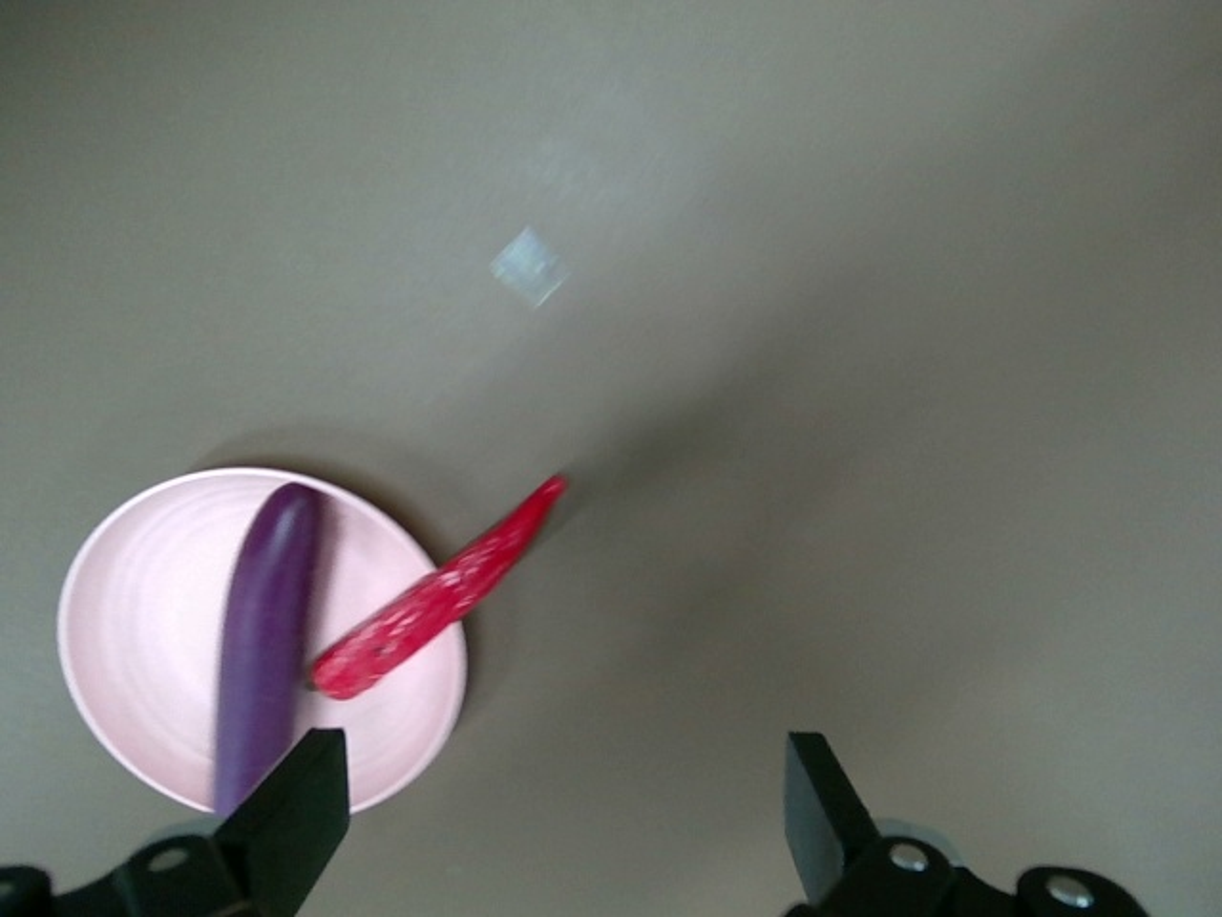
Is the red chili pepper too big across to fit between gripper fingers set to 10 mm?
yes

To reach the pink plate at (x=142, y=602), does the red chili pepper need to go left or right, judging by the image?
left

Given the location of the red chili pepper at (x=379, y=644), what camera-frame translation (left/right, up/down, forward/back) would bring the purple eggplant at (x=277, y=558) to it? (Unit: millimeters)
right by 43 mm, down by 44 mm, forward by 15 mm

